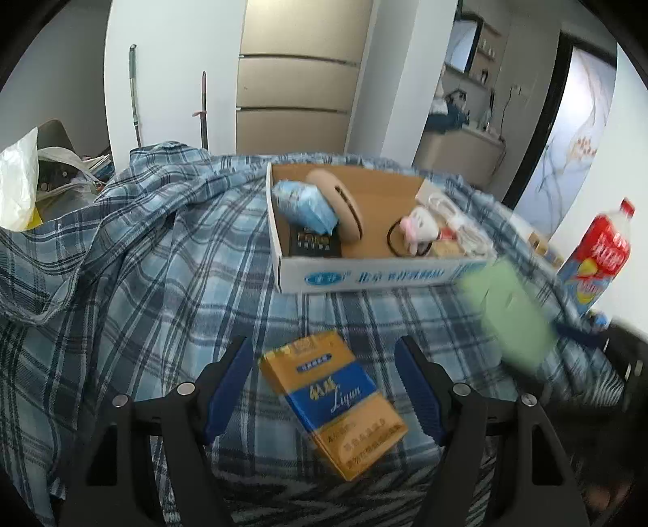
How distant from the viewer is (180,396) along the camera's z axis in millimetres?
62

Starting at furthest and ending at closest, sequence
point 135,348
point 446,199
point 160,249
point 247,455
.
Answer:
1. point 446,199
2. point 160,249
3. point 135,348
4. point 247,455

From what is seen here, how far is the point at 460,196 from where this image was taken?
367 millimetres

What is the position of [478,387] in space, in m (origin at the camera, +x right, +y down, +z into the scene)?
(0.130, 0.096, 0.164)

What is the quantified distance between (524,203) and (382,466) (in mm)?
2176

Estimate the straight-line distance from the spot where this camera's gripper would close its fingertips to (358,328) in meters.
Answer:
0.069

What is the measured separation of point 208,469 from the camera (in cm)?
4.1

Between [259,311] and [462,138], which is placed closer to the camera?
[259,311]

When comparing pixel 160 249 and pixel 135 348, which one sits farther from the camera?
pixel 160 249

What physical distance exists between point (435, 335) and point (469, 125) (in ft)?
5.604

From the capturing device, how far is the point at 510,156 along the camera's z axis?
1442 mm

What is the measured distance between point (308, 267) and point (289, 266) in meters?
0.014

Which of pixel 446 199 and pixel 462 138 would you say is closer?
pixel 446 199

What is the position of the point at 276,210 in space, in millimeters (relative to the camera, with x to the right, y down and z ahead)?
(-47, -63, 241)

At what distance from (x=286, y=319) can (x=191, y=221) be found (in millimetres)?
165

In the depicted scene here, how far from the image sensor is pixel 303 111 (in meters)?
0.928

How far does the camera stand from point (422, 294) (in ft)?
0.757

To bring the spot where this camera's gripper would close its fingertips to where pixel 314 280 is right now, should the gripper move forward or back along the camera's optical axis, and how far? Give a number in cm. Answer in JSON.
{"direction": "forward", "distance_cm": 6.1}

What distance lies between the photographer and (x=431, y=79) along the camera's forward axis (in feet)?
3.099

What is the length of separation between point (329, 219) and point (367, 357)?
120 mm

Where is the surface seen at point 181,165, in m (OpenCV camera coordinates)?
(-0.224, -0.170, 0.318)

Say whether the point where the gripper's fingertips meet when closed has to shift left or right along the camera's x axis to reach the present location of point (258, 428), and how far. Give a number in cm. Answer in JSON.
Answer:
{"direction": "left", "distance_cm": 4.0}

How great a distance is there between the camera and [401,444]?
13.1cm

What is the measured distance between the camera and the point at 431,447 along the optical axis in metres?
0.130

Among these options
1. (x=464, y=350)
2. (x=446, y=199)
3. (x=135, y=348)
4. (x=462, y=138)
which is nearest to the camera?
(x=135, y=348)

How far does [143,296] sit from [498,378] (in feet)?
1.069

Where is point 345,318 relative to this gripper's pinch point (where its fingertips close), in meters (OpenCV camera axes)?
(0.018, 0.001, 0.068)
